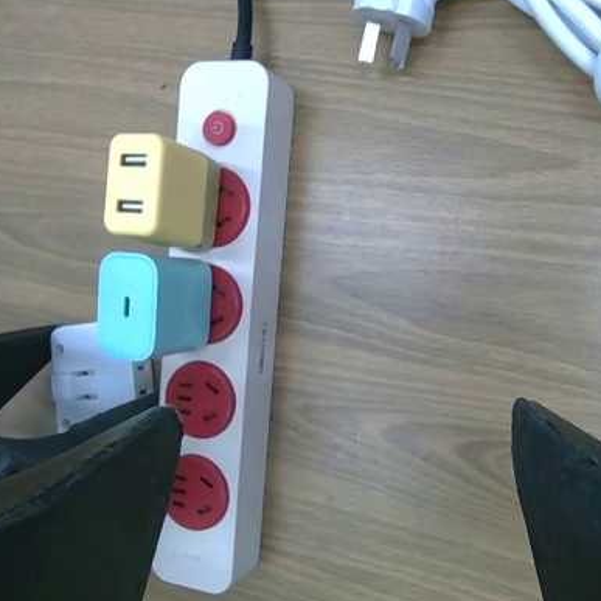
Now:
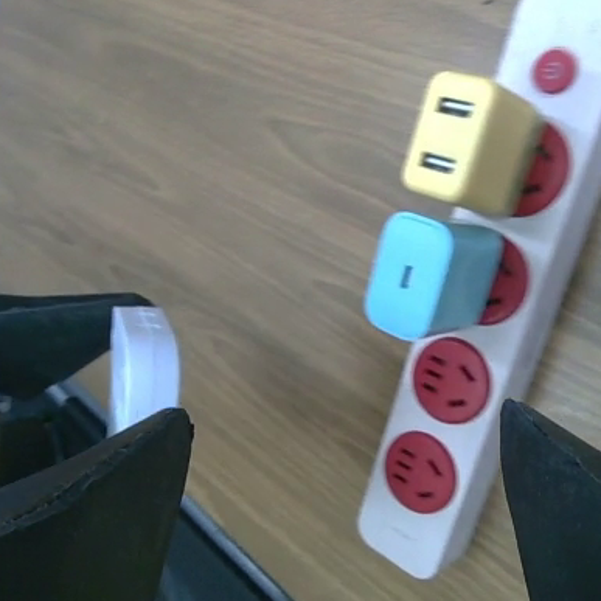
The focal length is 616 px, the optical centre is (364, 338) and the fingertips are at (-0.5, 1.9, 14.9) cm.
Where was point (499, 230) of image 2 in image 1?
[206, 260]
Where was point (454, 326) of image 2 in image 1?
[188, 347]
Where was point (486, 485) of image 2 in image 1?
[262, 488]
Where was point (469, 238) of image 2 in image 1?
[179, 267]
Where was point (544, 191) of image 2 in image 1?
[234, 221]
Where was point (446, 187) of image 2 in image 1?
[143, 225]
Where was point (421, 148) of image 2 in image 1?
[115, 197]
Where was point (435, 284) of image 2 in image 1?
[151, 306]
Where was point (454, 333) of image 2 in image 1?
[192, 354]
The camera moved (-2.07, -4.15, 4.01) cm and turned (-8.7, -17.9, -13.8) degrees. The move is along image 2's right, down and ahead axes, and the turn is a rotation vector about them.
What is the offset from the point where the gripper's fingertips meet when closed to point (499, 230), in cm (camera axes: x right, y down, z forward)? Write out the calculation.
Same point in image 1: (206, 260)
Lens distortion: small
Without the rotation = (206, 260) rotated by (8.7, 17.9, 13.8) degrees = (433, 153)
Disparity in y = 153 - 230 = -77 px
Pixels from centre = 153 - 338 = -185 px
Depth = (focal length * move down - pixels from centre * move ahead) / disparity = (616 * (-4.15) - (-185) * 4.01) / (-77) = (-2556.4 - (-741.85)) / (-77) = -1814.55 / (-77) = 23.6 cm
Right of the camera = (x - centre x) * depth / focal length = (499 - 364) * 23.6 / 616 = 5.2 cm
Down from the camera = (y - centre y) * depth / focal length = (230 - 338) * 23.6 / 616 = -4.1 cm
From the fingertips = (right, down, depth) - fingertips = (5.2, -4.1, 23.6) - (-0.5, 1.9, 14.9) = (5.7, -6.0, 8.7) cm
If I closed now, would that point be between the fingertips? no
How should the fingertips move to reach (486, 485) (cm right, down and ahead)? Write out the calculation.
Same point in image 1: (262, 488)
Lens distortion: small
Without the rotation = (262, 488) rotated by (8.7, 17.9, 13.8) degrees = (434, 386)
Disparity in y = 386 - 485 = -99 px
Pixels from centre = 386 - 338 = 48 px
Depth = (focal length * move down - pixels from centre * move ahead) / disparity = (616 * (-4.15) - 48 * 4.01) / (-99) = (-2556.4 - 192.48) / (-99) = -2748.88 / (-99) = 27.8 cm
Right of the camera = (x - centre x) * depth / focal length = (486 - 364) * 27.8 / 616 = 5.5 cm
Down from the camera = (y - centre y) * depth / focal length = (485 - 338) * 27.8 / 616 = 6.6 cm
From the fingertips = (right, down, depth) - fingertips = (5.5, 6.6, 27.8) - (-0.5, 1.9, 14.9) = (6.0, 4.7, 12.9) cm
If I closed now, would that point be between the fingertips? no
